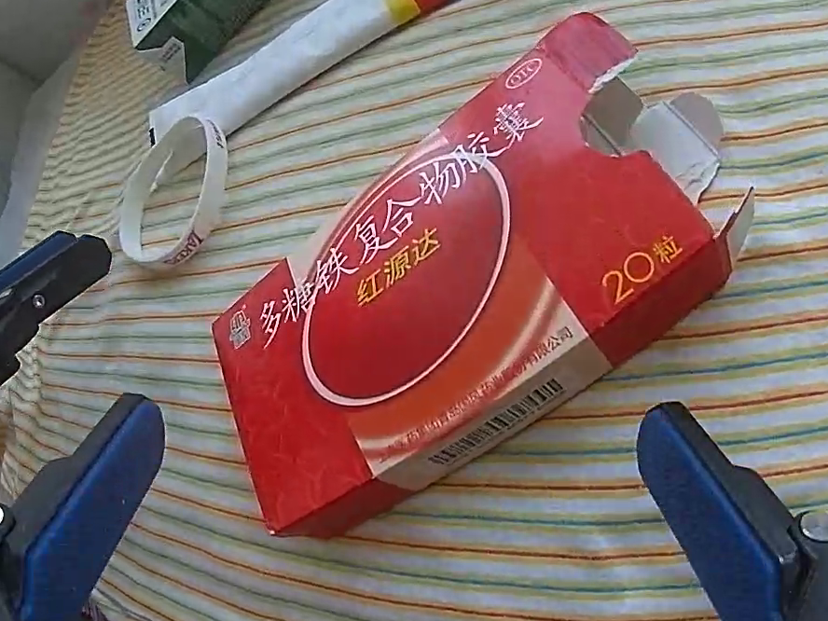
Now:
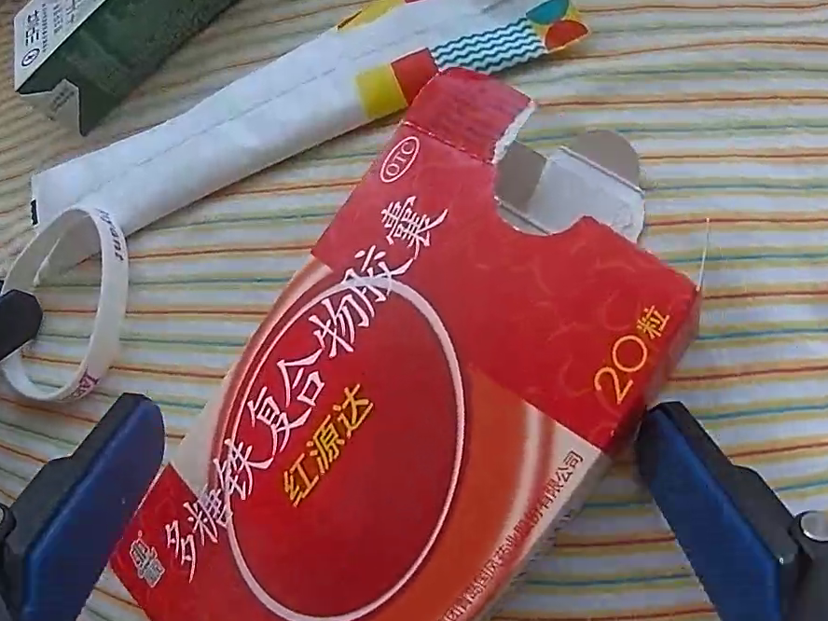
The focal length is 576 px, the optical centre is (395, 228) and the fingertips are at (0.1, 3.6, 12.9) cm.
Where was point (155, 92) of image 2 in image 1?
[243, 41]
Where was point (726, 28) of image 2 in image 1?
out of view
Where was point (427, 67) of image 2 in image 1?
out of view
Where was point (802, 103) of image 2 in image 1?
out of view
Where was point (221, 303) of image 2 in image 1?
[301, 165]
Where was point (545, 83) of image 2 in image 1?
out of view
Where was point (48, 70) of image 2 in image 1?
[159, 30]
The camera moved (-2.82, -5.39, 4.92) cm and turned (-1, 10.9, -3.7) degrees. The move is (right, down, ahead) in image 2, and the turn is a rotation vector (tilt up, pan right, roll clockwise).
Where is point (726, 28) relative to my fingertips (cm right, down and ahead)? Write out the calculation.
Match in image 1: out of view, so can't triangulate
Estimated depth ≈ 14.2 cm
Right of the camera ≈ 9.8 cm
Down from the camera ≈ -5.9 cm
Offset = (right, down, depth) - fingertips = (9.8, -5.9, 14.2) - (0.1, 3.6, 12.9) = (9.7, -9.5, 1.3) cm
Between the fingers? no
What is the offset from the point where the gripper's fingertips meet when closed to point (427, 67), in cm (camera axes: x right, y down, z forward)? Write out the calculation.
Match in image 1: out of view, so can't triangulate
Estimated depth ≈ 16.0 cm
Right of the camera = (x - centre x) * depth / focal length = (427 - 395) * 16.0 / 576 = 0.9 cm
Down from the camera = (y - centre y) * depth / focal length = (67 - 228) * 16.0 / 576 = -4.5 cm
Offset = (right, down, depth) - fingertips = (0.9, -4.5, 16.0) - (0.1, 3.6, 12.9) = (0.8, -8.1, 3.1) cm
Between the fingers? no
